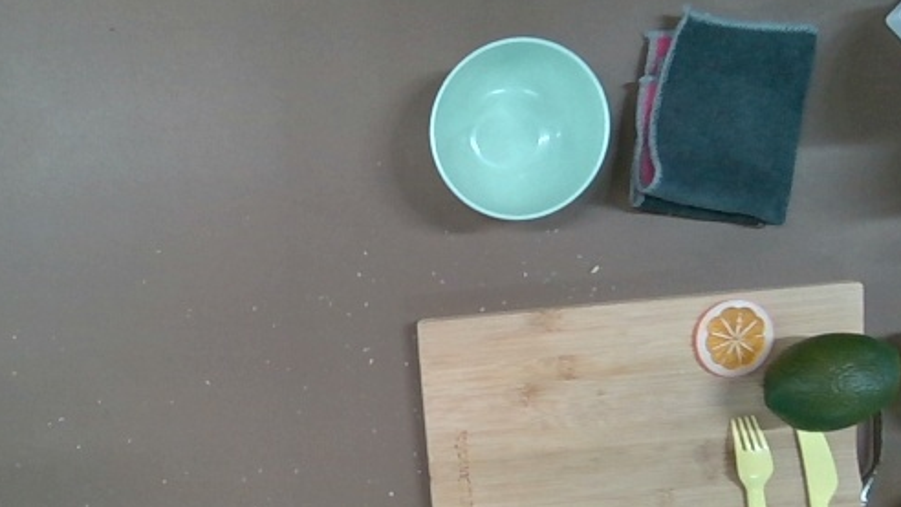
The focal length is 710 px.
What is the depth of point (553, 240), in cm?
53.8
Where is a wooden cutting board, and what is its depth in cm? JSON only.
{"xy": [579, 442], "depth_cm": 54.3}
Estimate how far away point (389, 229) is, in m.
0.544
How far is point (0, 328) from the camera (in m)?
0.572
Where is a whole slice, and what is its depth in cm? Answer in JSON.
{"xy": [733, 332], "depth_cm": 52.2}
